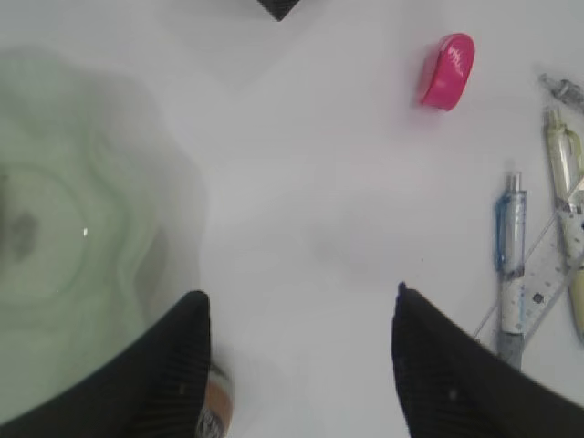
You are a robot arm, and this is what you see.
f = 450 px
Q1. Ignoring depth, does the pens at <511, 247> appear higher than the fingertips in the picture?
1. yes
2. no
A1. 1.

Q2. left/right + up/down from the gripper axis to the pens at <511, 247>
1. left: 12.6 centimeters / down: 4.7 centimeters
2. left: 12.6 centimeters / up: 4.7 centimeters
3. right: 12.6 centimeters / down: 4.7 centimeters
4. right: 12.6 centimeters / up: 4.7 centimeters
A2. 3.

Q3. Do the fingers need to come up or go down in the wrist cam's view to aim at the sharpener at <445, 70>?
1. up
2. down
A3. 1.

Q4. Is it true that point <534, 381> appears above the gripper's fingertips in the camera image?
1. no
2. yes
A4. 1.

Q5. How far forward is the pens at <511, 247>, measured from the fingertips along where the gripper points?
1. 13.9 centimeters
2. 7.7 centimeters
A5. 1.

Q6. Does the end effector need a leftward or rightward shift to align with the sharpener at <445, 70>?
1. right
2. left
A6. 1.

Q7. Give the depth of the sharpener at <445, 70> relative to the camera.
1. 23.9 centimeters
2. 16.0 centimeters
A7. 1.

